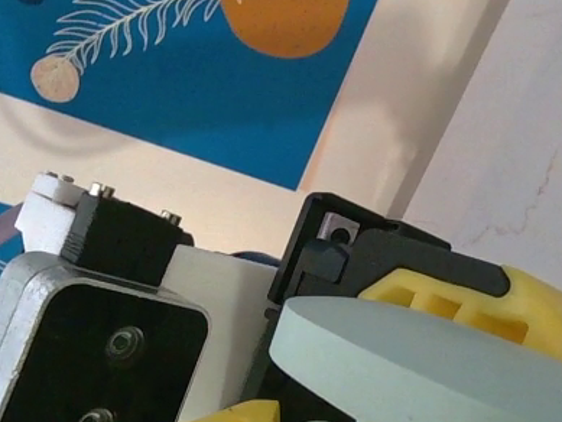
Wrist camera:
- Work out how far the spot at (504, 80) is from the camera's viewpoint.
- The camera is 61.0 cm from the spot at (504, 80).
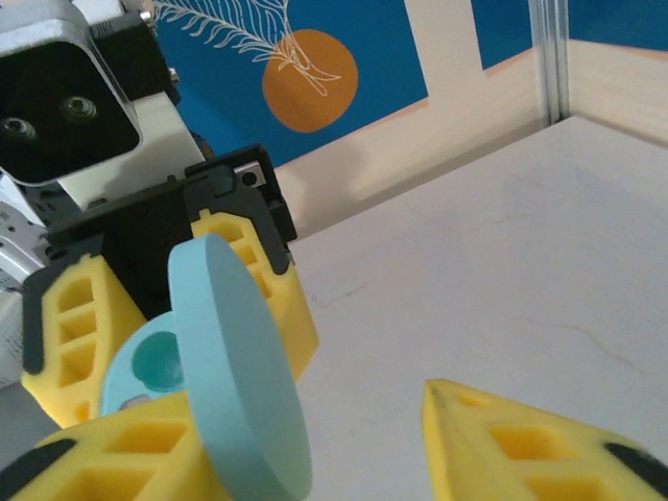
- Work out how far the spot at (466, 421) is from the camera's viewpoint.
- The camera is 7.1 cm from the spot at (466, 421).
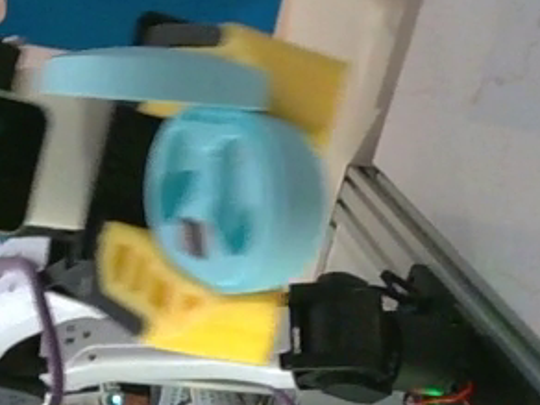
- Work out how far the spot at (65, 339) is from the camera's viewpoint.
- The camera is 53.7 cm from the spot at (65, 339).
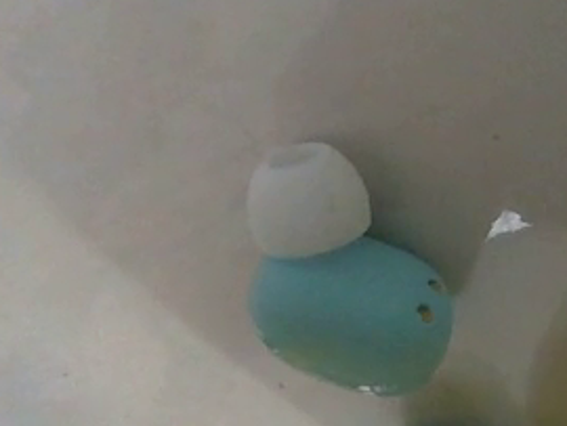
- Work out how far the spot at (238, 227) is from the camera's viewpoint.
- The camera is 9.6 cm from the spot at (238, 227).
